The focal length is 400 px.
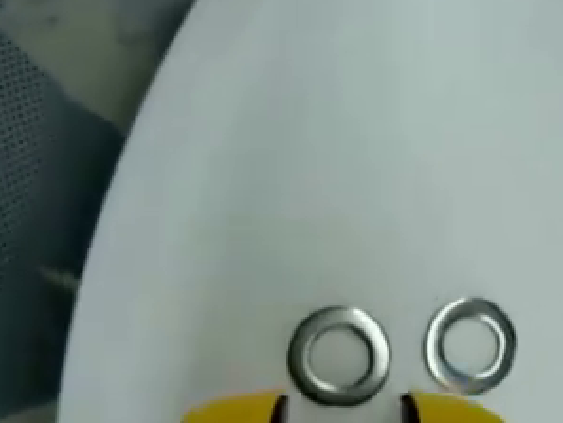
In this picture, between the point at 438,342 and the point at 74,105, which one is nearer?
the point at 438,342

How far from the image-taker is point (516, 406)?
0.376 ft

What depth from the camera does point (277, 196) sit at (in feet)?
0.521

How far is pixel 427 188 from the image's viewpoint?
5.94 inches

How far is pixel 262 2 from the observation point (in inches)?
8.09

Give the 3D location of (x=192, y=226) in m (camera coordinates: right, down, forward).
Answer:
(-0.036, 0.006, 0.159)

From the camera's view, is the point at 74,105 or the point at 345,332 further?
the point at 74,105

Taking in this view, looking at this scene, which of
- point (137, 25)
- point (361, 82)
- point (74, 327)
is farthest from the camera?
point (137, 25)

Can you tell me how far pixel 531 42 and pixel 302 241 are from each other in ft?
0.539

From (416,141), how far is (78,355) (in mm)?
168

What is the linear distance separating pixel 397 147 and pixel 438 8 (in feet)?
0.320

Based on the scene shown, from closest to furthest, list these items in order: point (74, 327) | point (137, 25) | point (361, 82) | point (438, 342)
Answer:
point (438, 342) → point (74, 327) → point (361, 82) → point (137, 25)

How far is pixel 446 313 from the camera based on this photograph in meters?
0.131

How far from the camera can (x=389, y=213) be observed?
14.9 centimetres

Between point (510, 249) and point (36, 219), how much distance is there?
0.212 metres

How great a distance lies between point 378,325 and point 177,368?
7.6 centimetres

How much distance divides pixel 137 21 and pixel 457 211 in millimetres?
203

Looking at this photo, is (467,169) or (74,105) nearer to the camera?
(467,169)

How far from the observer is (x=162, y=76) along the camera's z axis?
19.4 centimetres

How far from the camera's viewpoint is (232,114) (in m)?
0.177

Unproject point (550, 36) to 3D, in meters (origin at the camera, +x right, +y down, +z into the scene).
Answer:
(0.148, -0.100, 0.173)

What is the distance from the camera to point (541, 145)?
0.151 m

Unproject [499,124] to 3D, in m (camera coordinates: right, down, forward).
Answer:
(0.096, -0.040, 0.157)
